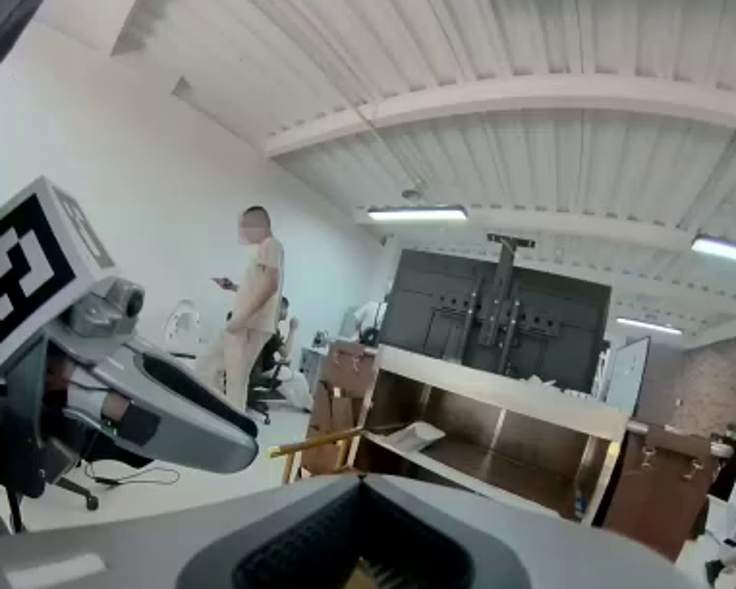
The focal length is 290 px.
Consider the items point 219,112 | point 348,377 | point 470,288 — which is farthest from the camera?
point 219,112

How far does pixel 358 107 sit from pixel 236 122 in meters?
1.391

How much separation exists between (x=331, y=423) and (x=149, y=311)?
2217 mm

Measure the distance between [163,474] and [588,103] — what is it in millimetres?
3328

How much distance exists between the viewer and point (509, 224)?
10.547 feet

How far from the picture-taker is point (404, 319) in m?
1.708

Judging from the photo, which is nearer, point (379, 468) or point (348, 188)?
point (379, 468)

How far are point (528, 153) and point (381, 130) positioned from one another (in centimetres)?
130.0

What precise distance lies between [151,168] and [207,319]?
1.521 metres

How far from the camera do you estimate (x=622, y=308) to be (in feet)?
13.544

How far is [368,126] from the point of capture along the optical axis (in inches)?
87.48

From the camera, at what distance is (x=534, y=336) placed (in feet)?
4.553

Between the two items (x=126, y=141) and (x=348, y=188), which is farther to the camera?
(x=348, y=188)

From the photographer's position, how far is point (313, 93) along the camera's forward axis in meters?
2.217

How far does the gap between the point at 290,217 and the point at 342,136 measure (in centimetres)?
126.4

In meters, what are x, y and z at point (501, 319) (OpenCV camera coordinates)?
(0.672, 0.118, 1.398)

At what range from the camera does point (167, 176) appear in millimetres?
2315

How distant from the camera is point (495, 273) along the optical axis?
5.019ft

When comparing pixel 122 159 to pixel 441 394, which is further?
pixel 122 159

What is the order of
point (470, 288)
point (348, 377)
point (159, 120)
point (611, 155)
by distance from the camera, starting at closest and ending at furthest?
point (348, 377) < point (470, 288) < point (611, 155) < point (159, 120)

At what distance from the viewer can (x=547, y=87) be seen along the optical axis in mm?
1437

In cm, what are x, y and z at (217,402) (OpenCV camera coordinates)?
(-11.1, 7.7, 19.0)

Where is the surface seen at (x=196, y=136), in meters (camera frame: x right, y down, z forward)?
(-1.659, -1.587, 2.480)
